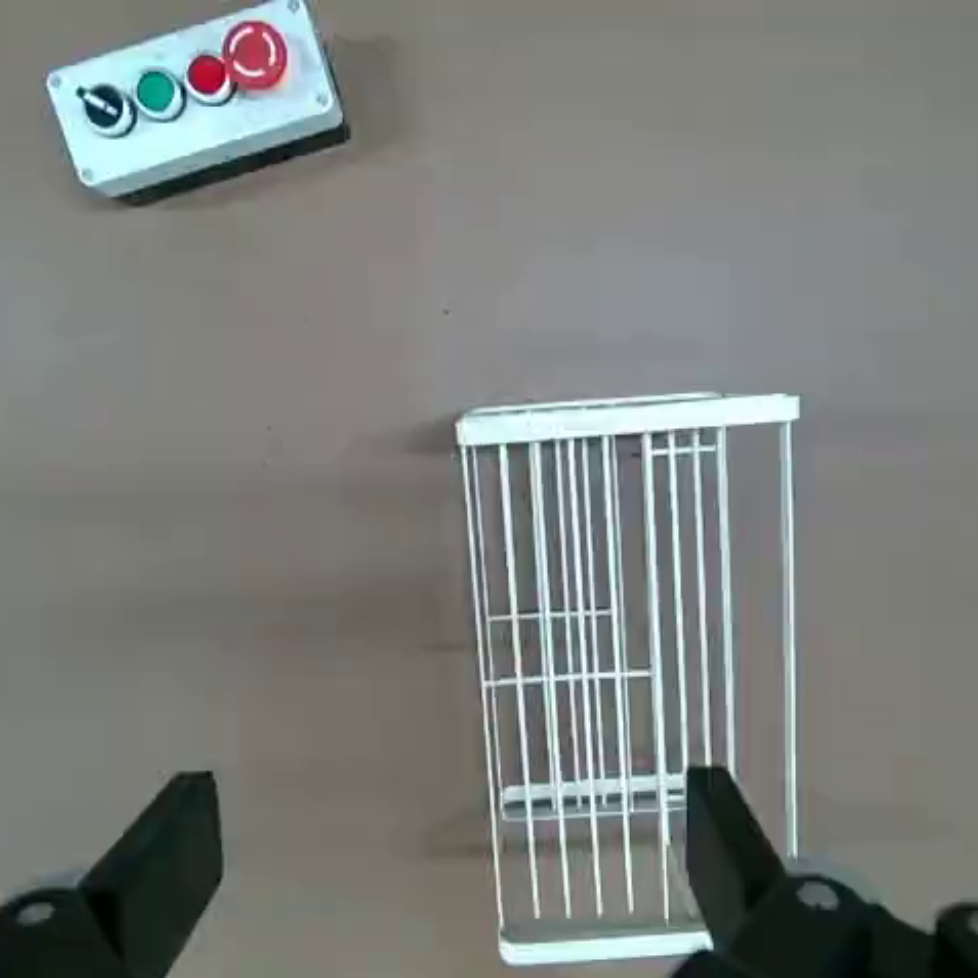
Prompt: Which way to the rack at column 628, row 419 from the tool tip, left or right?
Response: Easy: right.

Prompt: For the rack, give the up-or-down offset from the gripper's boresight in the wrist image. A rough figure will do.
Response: Jog 0.06m up.

